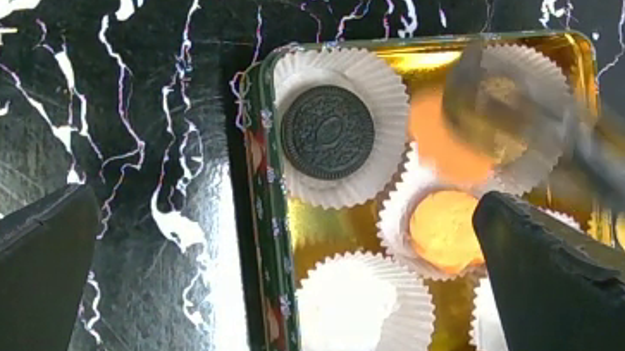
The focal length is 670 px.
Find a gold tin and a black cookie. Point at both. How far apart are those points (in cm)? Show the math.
Gold tin: pixel (303, 227), depth ≈ 32.3 cm
Black cookie: pixel (326, 131), depth ≈ 32.4 cm
Gap across the image ≈ 4.8 cm
Depth gap = 32.4 - 32.3 = 0.1 cm
Distance = √(gap across the image² + depth gap²) = √(4.8² + 0.1²) = 4.8 cm
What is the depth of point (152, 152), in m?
0.321
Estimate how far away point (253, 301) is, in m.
0.331
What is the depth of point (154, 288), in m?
0.318
